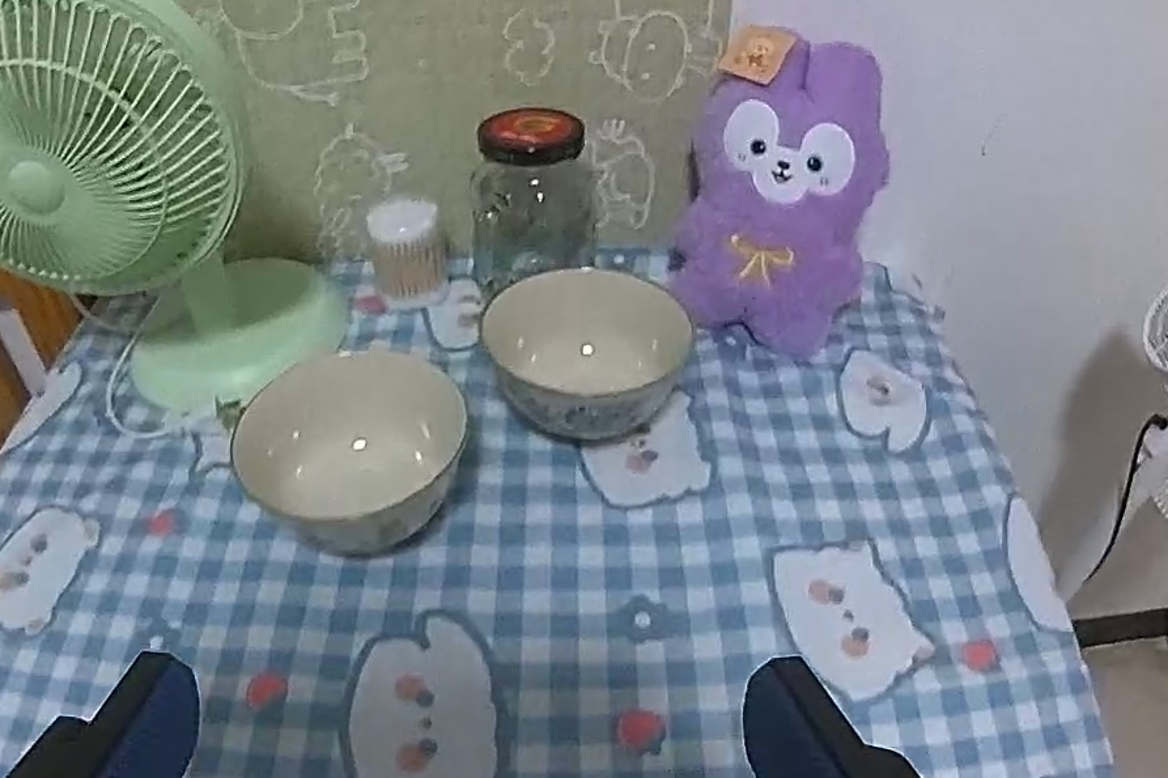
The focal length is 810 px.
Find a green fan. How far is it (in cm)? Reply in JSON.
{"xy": [97, 183], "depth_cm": 37.1}
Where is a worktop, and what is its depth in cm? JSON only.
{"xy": [738, 497], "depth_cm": 44.4}
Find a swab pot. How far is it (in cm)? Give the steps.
Location: (404, 249)
Opposite edges: (404, 197), (410, 302)
Size in pixels = √((410 − 404)² + (302 − 197)²) = 105 px
Real size ≈ 7.8 cm
Distance = focal length × real size ÷ size in pixels = 810 × 7.8 ÷ 105 = 60.2 cm
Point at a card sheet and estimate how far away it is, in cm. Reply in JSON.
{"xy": [463, 39], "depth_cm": 52.3}
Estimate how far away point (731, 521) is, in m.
0.435
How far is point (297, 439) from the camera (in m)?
0.451
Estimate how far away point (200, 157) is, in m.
0.386
